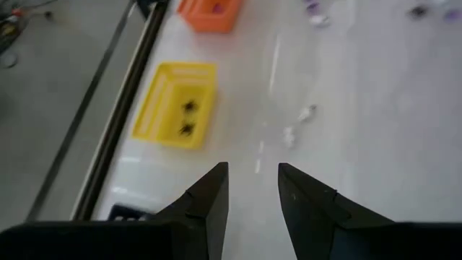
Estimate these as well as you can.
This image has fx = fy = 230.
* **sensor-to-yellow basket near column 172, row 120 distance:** 17 inches
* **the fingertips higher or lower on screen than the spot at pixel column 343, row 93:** Lower
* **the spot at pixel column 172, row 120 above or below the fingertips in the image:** Above
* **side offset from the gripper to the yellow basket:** Left by 5 inches
